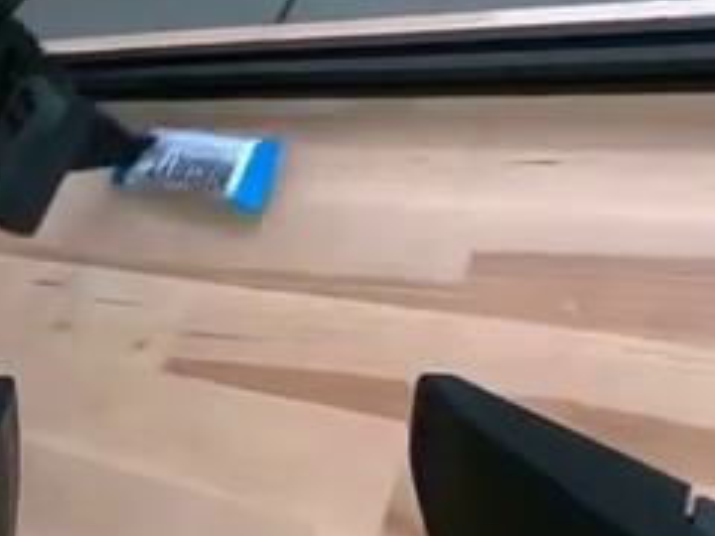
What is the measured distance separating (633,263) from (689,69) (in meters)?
0.074

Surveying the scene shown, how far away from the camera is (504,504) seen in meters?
0.089

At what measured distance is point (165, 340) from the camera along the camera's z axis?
0.414m

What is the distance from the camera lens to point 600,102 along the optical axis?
0.391m

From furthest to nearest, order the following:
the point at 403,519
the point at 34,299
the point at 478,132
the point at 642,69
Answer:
1. the point at 34,299
2. the point at 478,132
3. the point at 642,69
4. the point at 403,519

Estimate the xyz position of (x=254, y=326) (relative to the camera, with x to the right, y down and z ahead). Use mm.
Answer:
(-44, 24, 400)

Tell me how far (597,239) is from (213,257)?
0.157 metres

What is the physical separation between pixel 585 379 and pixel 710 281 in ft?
0.166

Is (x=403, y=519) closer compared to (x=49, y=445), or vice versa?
(x=403, y=519)

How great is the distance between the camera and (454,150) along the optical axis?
1.327 ft

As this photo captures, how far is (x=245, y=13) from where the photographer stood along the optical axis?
179.5 cm

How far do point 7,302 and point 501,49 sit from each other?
10.12 inches

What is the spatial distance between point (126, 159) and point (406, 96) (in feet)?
0.438

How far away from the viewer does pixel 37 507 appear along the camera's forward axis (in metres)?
0.396

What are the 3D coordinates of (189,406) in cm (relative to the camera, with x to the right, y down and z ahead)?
(-7.0, 5.7, 39.4)

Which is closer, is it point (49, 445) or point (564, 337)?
point (564, 337)

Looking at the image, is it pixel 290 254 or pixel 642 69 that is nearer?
pixel 642 69

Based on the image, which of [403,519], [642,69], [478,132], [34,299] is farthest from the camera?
[34,299]

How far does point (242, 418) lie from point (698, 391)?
0.158 metres

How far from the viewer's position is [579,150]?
1.263 ft

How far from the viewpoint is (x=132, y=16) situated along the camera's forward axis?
192.2 centimetres

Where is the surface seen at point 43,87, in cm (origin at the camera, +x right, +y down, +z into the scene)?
(-13.0, -7.5, 38.3)

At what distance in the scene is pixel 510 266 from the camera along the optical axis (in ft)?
1.224
